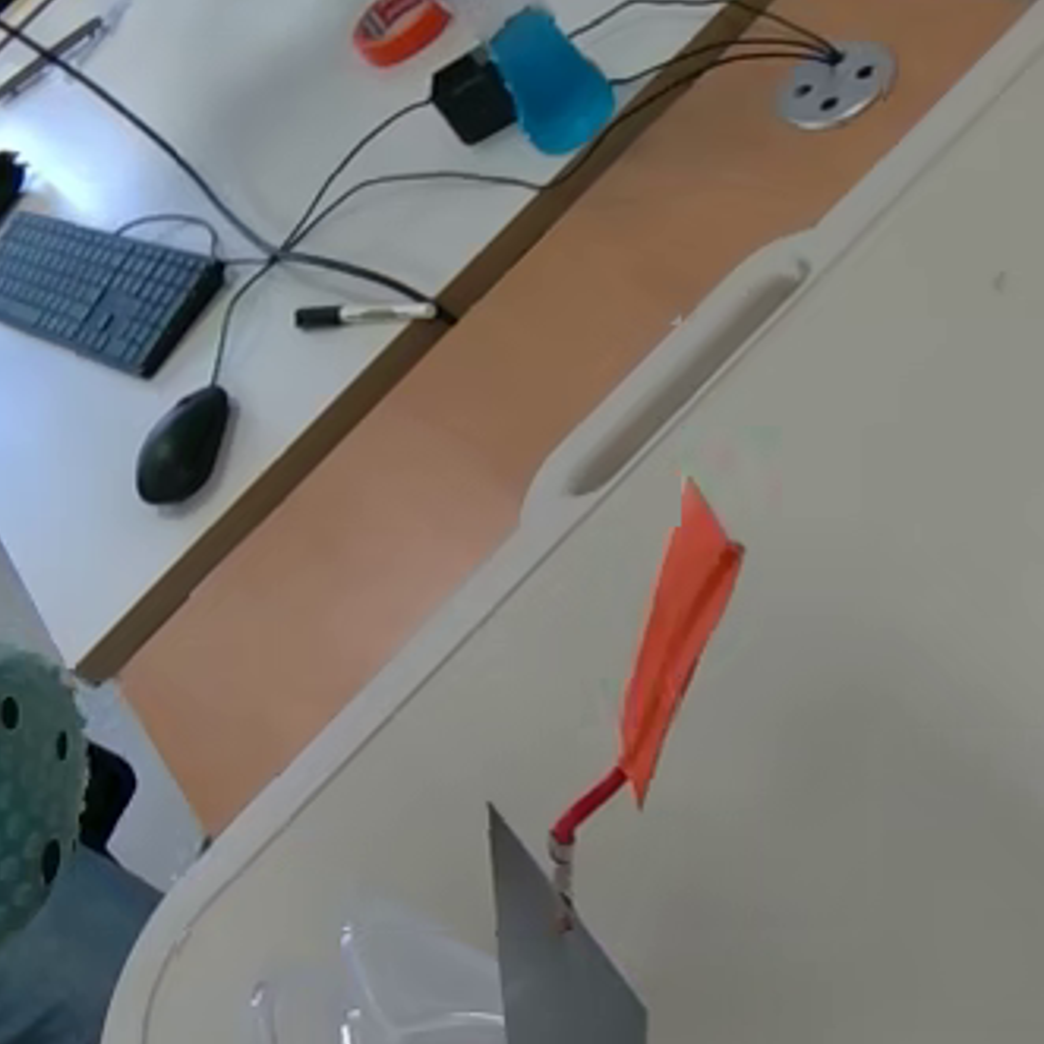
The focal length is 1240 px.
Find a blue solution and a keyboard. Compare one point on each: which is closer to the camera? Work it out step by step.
Blue solution: at (566, 96), depth ≈ 84.7 cm
Keyboard: at (108, 298), depth ≈ 104.6 cm
Depths: 84.7 < 104.6
Closer to the camera: blue solution
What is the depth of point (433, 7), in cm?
103.4
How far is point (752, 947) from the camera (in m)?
0.280
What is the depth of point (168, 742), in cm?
76.4
